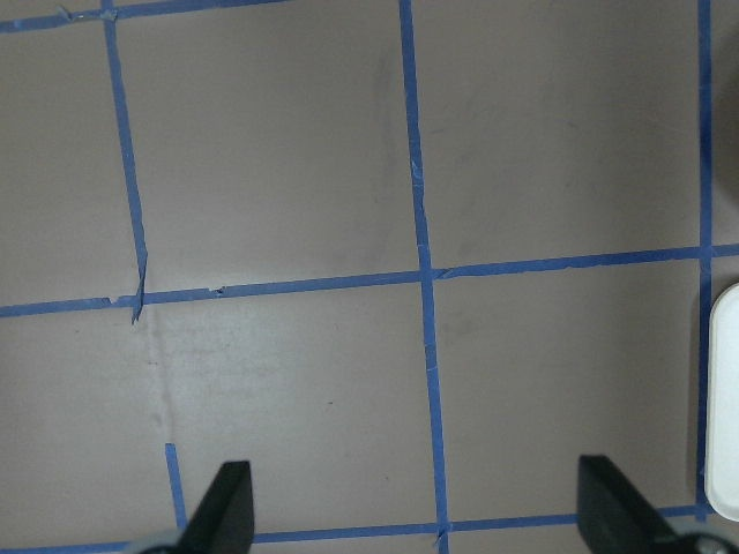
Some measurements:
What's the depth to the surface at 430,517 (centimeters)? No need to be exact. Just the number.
50
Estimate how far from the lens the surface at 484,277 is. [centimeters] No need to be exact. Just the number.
46
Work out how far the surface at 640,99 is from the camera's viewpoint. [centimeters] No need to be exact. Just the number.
44
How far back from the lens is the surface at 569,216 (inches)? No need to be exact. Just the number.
18
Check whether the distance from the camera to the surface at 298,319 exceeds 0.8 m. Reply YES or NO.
NO.
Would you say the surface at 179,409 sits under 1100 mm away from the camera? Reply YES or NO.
YES.
